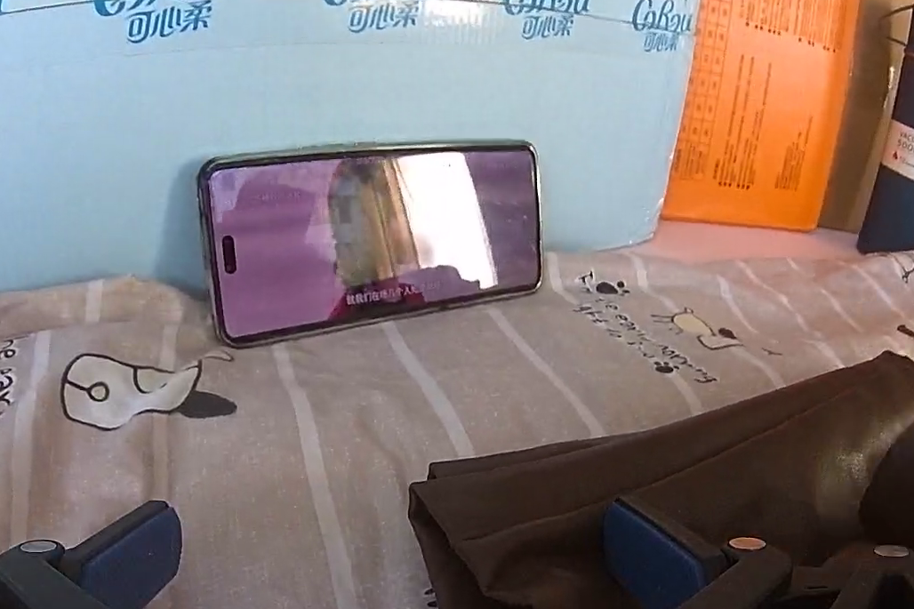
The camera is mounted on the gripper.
What is the depth value of the phone at (340, 236)?
Options: 51.6 cm | 7.3 cm | 27.0 cm | 14.1 cm
-> 27.0 cm
Looking at the picture, what's the actual width of the phone at (340, 236)?
Options: 7.3 cm | 4.4 cm
-> 7.3 cm
